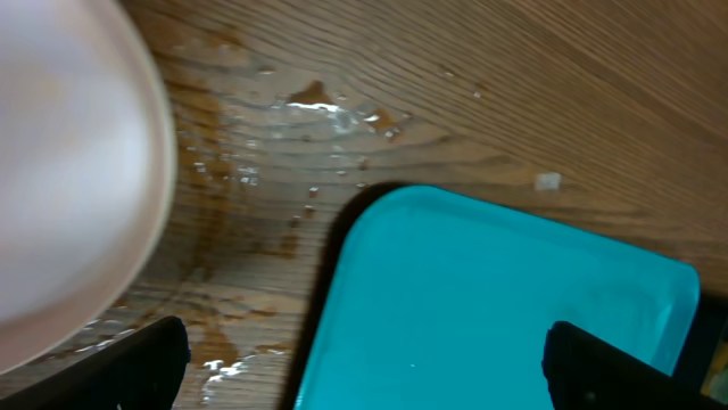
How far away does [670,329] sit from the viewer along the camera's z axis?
0.385 metres

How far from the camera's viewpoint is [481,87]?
243 mm

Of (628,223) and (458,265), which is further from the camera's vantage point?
(628,223)

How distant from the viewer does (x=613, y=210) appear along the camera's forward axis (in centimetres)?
32.5

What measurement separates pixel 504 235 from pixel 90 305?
250 mm

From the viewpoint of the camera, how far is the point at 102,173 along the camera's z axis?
0.161 meters

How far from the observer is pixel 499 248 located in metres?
0.274

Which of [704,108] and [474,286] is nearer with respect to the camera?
[474,286]

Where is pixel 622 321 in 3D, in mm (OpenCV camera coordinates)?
(251, 113, 358)

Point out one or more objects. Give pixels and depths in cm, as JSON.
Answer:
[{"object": "plate", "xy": [68, 171], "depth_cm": 15.7}]

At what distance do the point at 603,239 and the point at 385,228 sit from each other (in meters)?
0.200

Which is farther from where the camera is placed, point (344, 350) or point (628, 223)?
point (628, 223)

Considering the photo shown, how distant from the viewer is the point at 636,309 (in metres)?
0.364

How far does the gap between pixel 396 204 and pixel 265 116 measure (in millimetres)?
91

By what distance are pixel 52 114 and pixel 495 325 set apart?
299mm

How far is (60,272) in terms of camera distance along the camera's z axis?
16.2 centimetres

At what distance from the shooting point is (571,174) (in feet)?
0.964

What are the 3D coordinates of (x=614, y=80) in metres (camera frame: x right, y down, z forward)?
(0.200, -0.101, 0.294)
